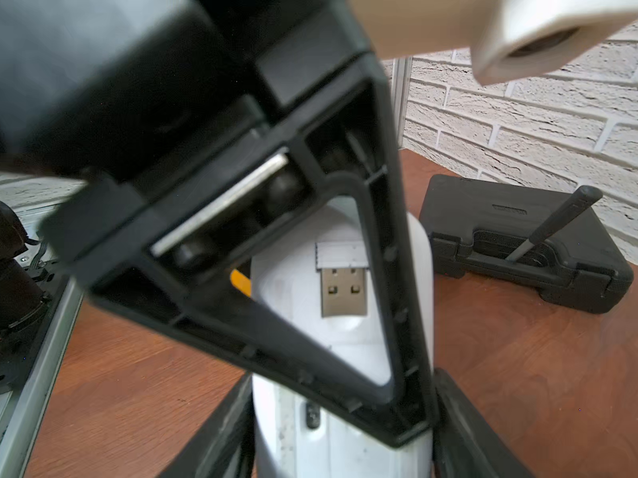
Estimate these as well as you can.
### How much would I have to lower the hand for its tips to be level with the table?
168 mm.

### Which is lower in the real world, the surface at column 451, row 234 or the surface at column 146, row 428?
The surface at column 146, row 428.

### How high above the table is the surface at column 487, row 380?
0 mm.

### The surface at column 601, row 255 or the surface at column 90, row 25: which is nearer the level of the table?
The surface at column 601, row 255.

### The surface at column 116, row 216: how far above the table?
239 mm.

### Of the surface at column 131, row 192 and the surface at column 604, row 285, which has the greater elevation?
The surface at column 131, row 192.

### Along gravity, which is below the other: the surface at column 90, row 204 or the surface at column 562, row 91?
The surface at column 562, row 91.

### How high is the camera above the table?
266 mm.

